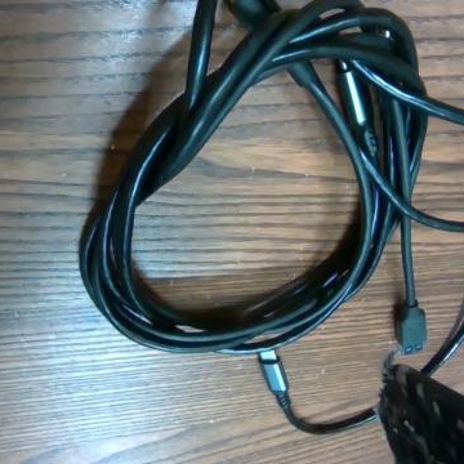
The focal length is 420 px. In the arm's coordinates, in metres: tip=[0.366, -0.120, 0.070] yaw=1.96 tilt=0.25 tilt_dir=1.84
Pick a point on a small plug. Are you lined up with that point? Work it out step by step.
Small plug: pixel (411, 330)
Spot straight below the gripper: (137, 248)
Gap right in the image ≈ 0.147 m
Gap up in the image ≈ -0.076 m
Image right, in the arm's axes = (cos(yaw), sin(yaw)) = (cos(1.96), sin(1.96)) = (-0.379, 0.925)
Image up, in the arm's axes = (-sin(yaw), cos(yaw)) = (-0.925, -0.379)
Move = gap right × image right + gap up × image up = 0.147 × (-0.379, 0.925) + (-0.076) × (-0.925, -0.379) = (0.015, 0.165) m
Target = tip + move = (0.366, -0.120) + (0.015, 0.165) = (0.381, 0.045) m
Length of the move = √(0.015² + 0.165²) = 0.166 m
Lined up (within 0.02 m)? 0.166 ≥ 0.02, so no
